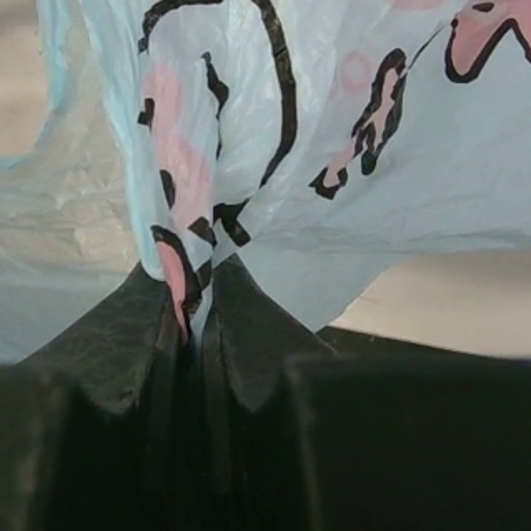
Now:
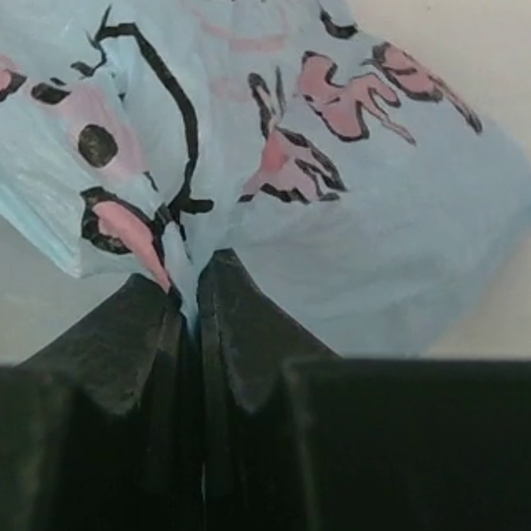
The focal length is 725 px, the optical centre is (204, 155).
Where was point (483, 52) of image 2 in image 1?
out of view
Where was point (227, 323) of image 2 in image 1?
on the gripper
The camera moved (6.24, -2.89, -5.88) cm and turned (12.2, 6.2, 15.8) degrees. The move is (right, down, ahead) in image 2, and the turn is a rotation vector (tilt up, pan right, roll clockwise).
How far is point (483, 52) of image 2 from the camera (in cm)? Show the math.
Match in image 1: out of view, so can't triangulate
Depth by eye ≈ 40.4 cm
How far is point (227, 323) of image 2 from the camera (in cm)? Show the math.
Match in image 1: it moves with the camera, so can't triangulate
Depth by eye ≈ 9.2 cm
